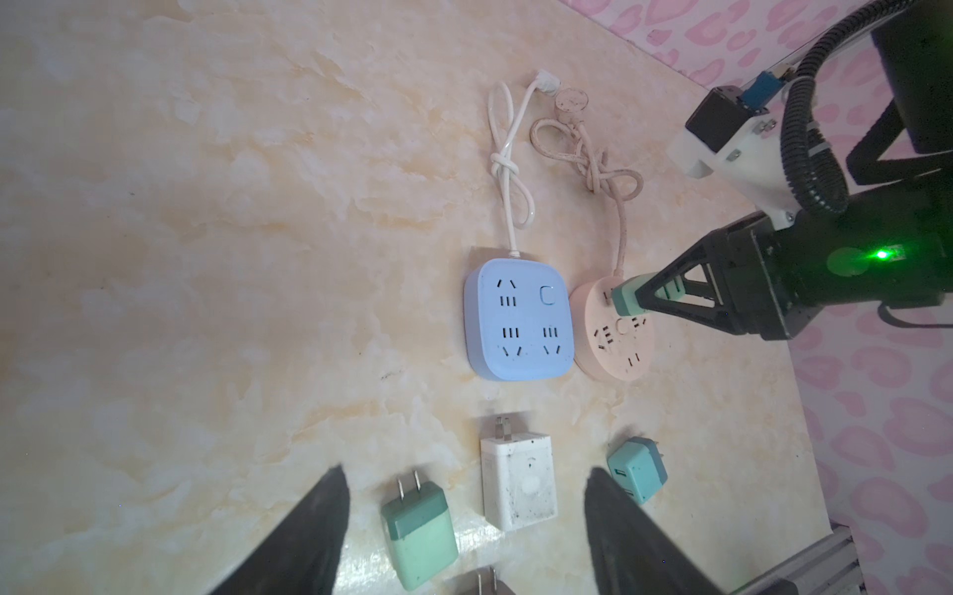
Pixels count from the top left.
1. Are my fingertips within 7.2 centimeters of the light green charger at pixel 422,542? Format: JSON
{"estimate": false}
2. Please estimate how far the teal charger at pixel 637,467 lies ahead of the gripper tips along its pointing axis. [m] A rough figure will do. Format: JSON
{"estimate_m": 0.15}
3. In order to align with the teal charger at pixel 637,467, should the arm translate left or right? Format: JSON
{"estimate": "right"}
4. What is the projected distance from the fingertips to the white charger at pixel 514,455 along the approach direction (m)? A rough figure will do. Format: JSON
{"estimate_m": 0.11}
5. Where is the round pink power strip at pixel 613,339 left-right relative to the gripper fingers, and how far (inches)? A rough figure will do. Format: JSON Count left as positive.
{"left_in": -6}
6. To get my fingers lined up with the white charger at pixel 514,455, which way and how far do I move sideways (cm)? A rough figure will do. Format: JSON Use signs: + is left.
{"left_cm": -4}
